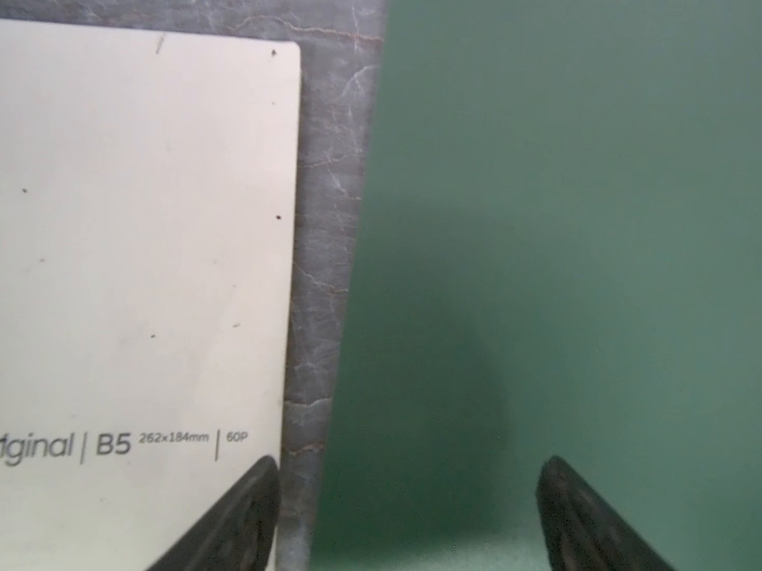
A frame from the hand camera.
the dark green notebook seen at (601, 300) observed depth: 5 inches
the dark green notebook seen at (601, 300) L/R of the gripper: right
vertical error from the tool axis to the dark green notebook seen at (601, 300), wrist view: 1 inch up
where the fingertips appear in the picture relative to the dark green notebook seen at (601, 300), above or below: below
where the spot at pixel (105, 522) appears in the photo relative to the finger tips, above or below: below
